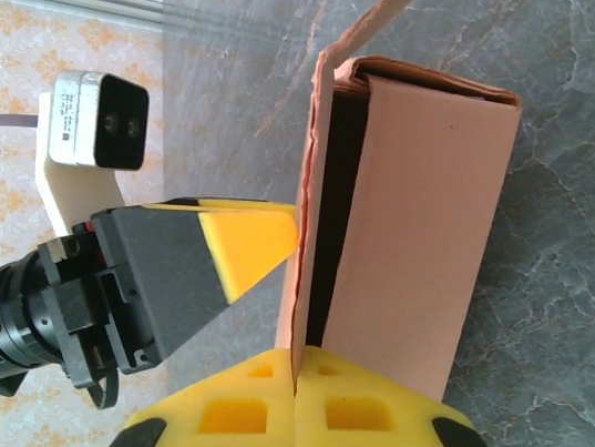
[request] which one closer to camera, the point at (398, 140) or the point at (47, 440)?
A: the point at (47, 440)
B: the point at (398, 140)
[reply] B
[request] Which would the camera see as farther away: the point at (222, 240) or the point at (342, 435)?
A: the point at (222, 240)
B: the point at (342, 435)
[reply] A
[request] I'd like the distance from the camera to the point at (279, 383).
A: 7.6 cm
B: 2.1 cm
C: 4.0 cm
D: 1.1 cm
[reply] A
